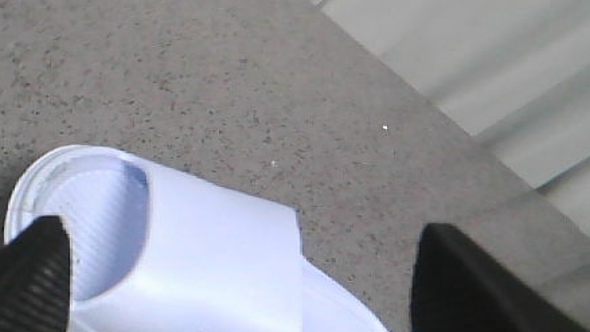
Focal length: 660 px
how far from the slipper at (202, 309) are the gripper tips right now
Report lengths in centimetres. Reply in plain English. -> Distance from the claw tips to the slipper at (202, 309) is estimated at 16 cm.
